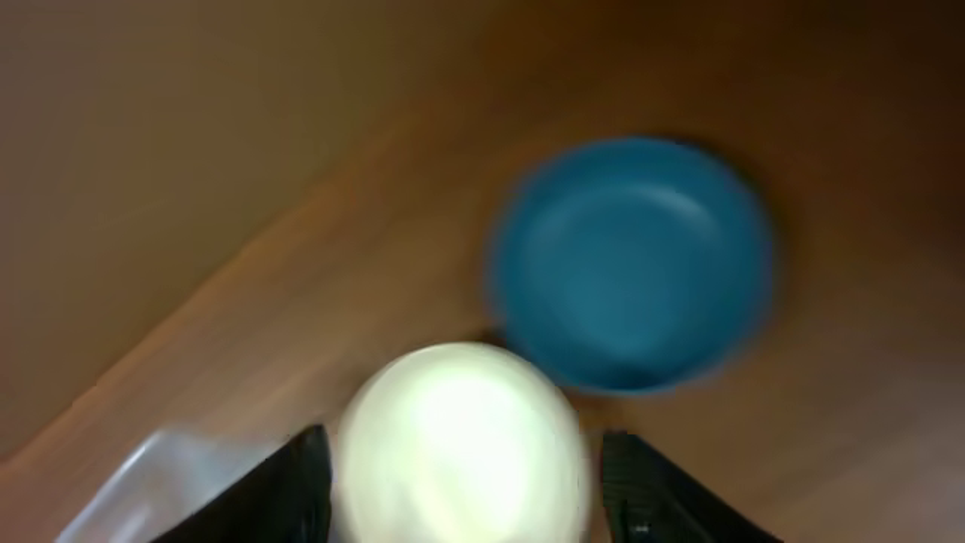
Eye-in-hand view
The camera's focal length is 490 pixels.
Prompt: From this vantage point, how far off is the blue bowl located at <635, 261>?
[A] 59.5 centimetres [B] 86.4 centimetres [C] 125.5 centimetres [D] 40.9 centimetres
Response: [D] 40.9 centimetres

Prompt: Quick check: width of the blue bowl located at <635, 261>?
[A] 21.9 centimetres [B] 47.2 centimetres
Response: [A] 21.9 centimetres

